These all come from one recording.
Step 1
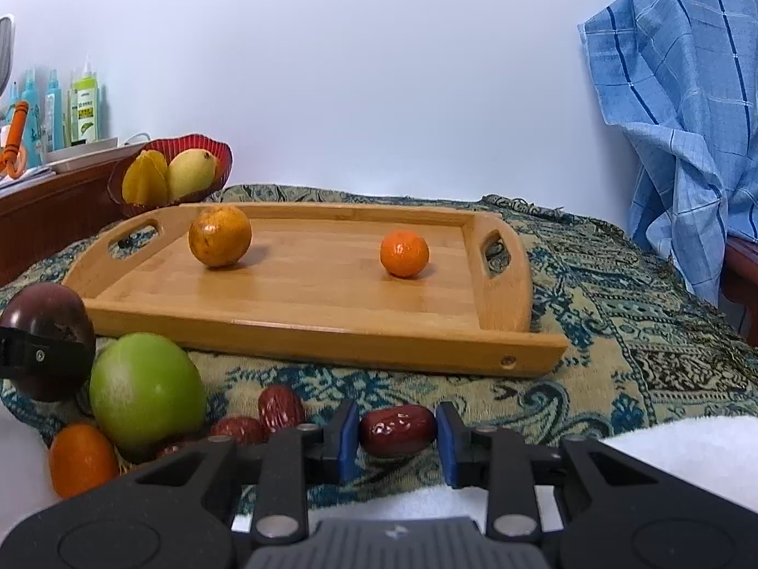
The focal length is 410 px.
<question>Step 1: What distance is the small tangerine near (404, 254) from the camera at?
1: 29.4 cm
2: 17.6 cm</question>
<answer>1: 29.4 cm</answer>
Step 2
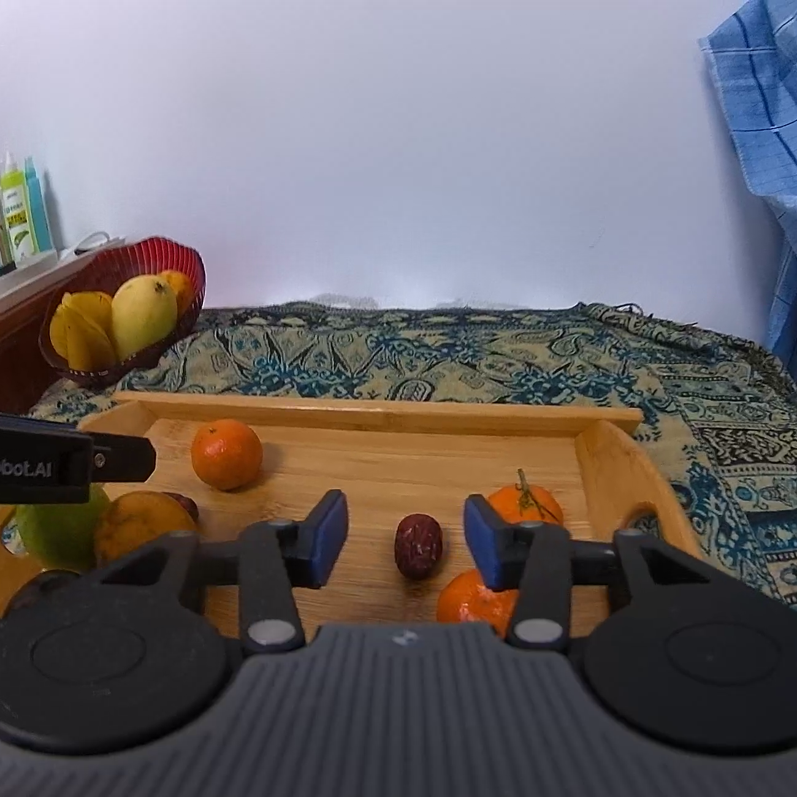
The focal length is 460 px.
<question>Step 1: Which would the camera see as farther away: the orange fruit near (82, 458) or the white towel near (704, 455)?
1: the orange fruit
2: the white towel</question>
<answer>2: the white towel</answer>
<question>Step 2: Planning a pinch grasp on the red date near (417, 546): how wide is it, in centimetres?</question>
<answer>2.2 cm</answer>
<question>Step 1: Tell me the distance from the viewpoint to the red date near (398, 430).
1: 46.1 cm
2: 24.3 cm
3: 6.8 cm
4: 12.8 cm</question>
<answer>4: 12.8 cm</answer>
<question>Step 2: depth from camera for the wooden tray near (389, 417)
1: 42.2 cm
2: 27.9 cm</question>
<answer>2: 27.9 cm</answer>
